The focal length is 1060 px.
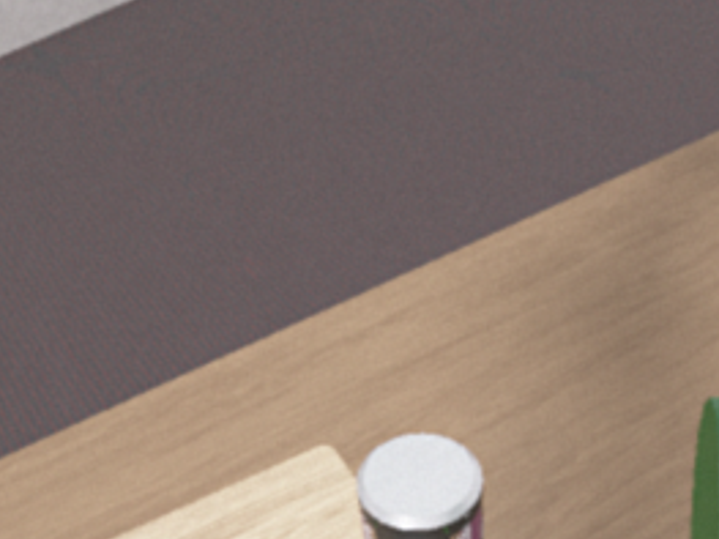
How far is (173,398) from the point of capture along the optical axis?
79.8 cm

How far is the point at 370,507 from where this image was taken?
53.8 centimetres

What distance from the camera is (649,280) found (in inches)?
33.84

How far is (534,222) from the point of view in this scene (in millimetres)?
941
